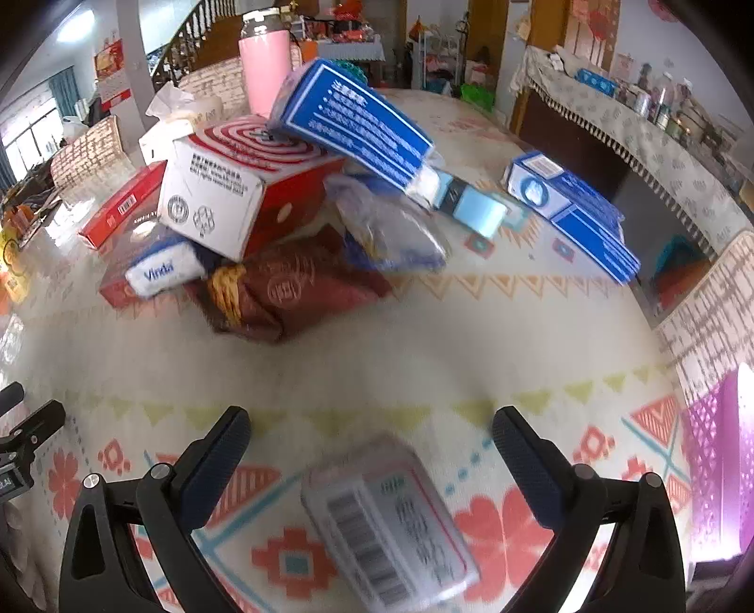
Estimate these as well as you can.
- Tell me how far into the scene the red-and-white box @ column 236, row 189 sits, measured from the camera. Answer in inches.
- About 3.5 inches
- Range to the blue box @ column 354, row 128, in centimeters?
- About 9.4 centimeters
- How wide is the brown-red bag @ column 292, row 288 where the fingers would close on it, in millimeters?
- About 40 millimeters
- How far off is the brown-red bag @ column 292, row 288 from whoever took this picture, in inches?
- About 4.5 inches
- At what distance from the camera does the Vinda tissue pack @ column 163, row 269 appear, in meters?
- About 0.110 meters
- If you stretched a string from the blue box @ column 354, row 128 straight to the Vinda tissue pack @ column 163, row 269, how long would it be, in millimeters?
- About 107 millimeters
